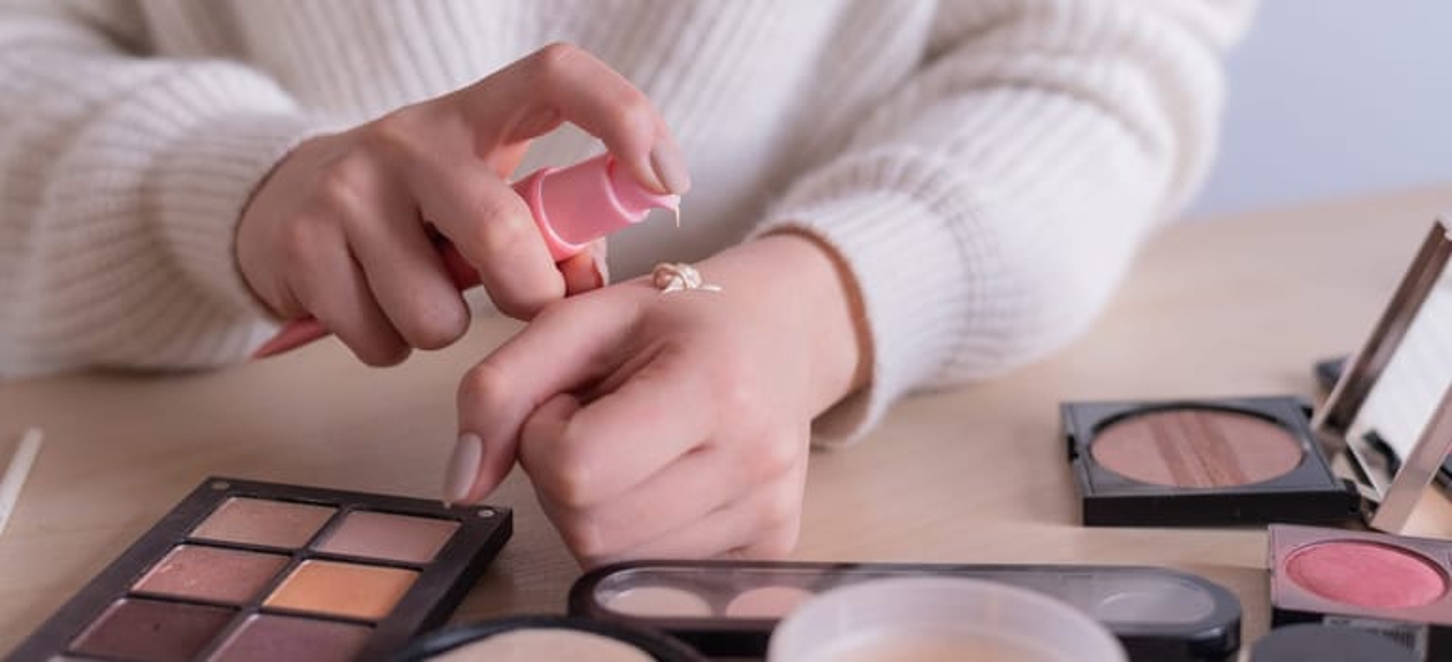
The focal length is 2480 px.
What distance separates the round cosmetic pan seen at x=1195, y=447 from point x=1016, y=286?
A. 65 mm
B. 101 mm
B
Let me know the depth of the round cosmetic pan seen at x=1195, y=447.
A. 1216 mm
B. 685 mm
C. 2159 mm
B
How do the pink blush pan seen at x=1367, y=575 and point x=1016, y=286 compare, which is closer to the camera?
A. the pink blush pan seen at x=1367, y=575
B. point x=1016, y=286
A
